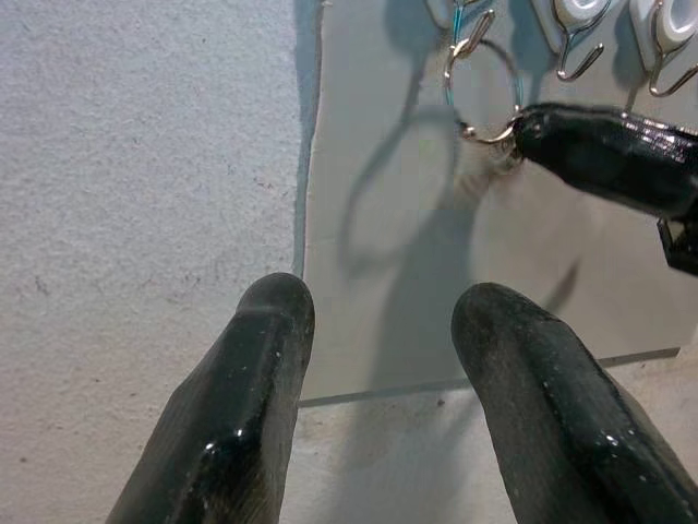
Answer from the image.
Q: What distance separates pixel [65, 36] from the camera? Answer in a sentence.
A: Relative to the camera, pixel [65, 36] sits at a depth of 13.9cm.
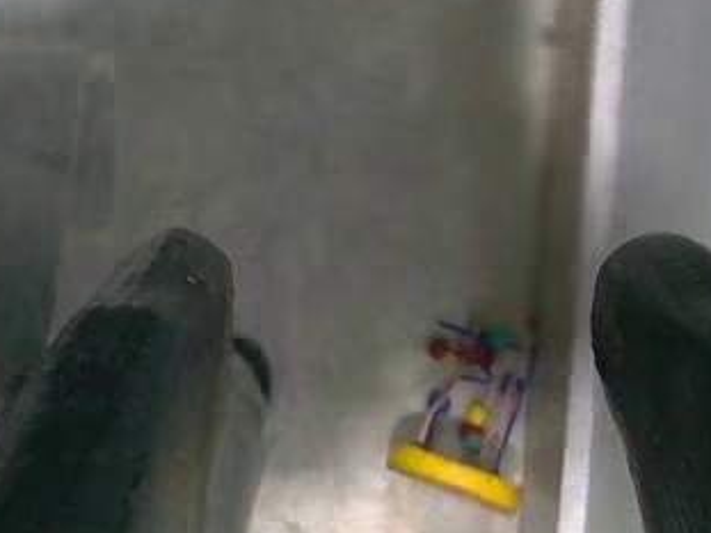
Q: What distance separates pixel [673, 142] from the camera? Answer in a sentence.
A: Relative to the camera, pixel [673, 142] sits at a depth of 48.6cm.
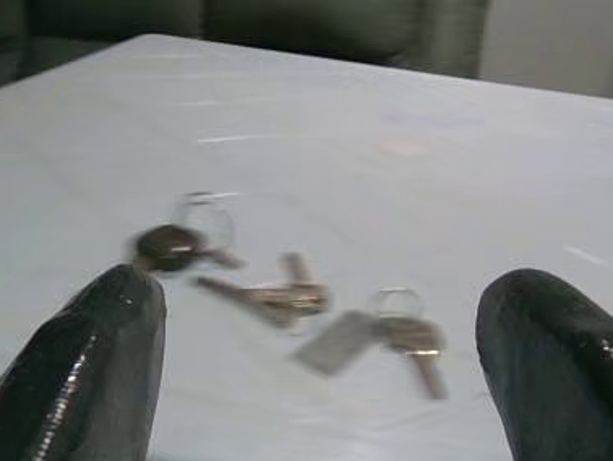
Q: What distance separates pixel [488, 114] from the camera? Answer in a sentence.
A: Relative to the camera, pixel [488, 114] sits at a depth of 72.1cm.
